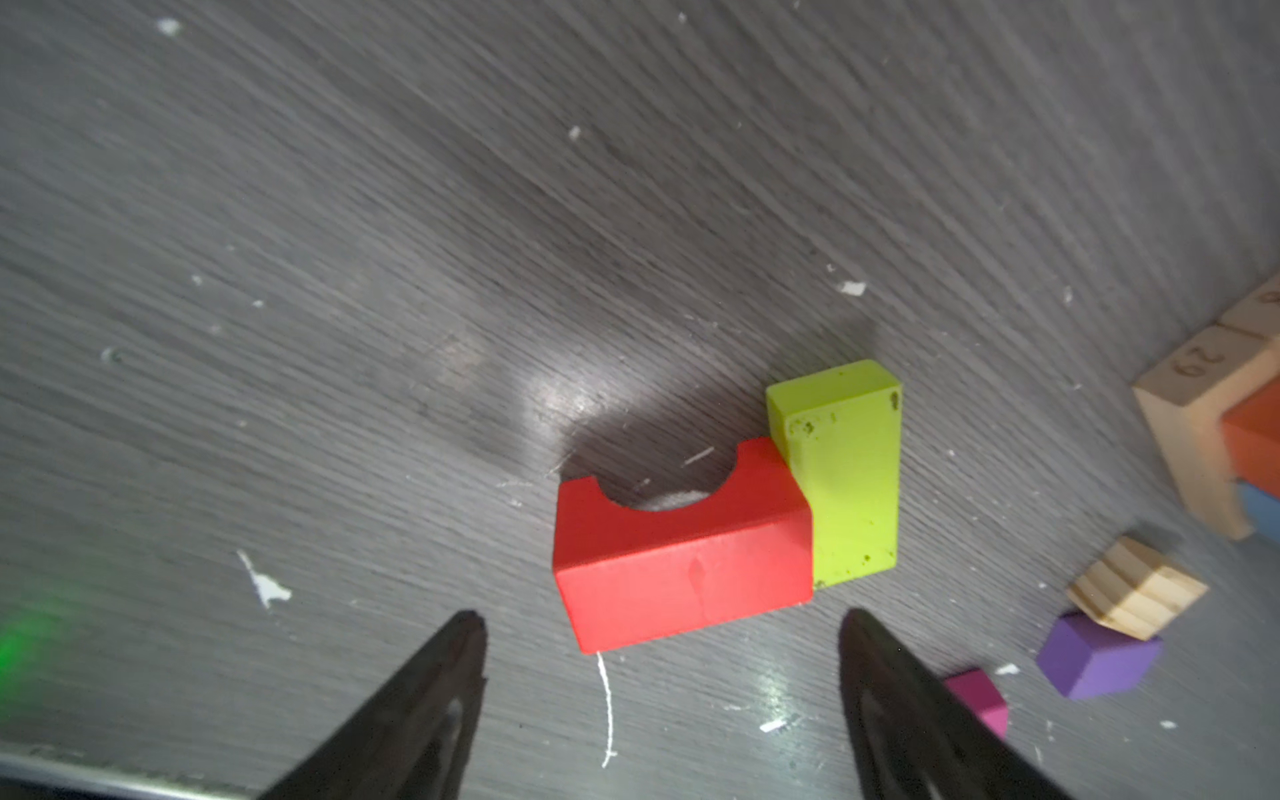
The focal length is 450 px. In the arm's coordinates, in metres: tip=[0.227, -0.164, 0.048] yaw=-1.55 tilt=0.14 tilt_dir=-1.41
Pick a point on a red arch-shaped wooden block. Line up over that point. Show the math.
Red arch-shaped wooden block: at (682, 561)
Spot straight below the gripper: (642, 598)
Gap right in the picture ≈ 0.009 m
Gap up in the picture ≈ 0.010 m
Picture right, in the arm's axes = (cos(yaw), sin(yaw)) = (cos(-1.55), sin(-1.55)) = (0.021, -1.000)
Picture up, in the arm's axes = (-sin(yaw), cos(yaw)) = (1.000, 0.021)
Move = gap right × picture right + gap up × picture up = 0.009 × (0.021, -1.000) + 0.010 × (1.000, 0.021) = (0.010, -0.009) m
New position = tip + move = (0.227, -0.164) + (0.010, -0.009) = (0.237, -0.173) m
Distance to move = √(0.010² + (-0.009)²) = 0.013 m
Lined up to begin with (within 0.02 m)? 0.013 < 0.02, so yes
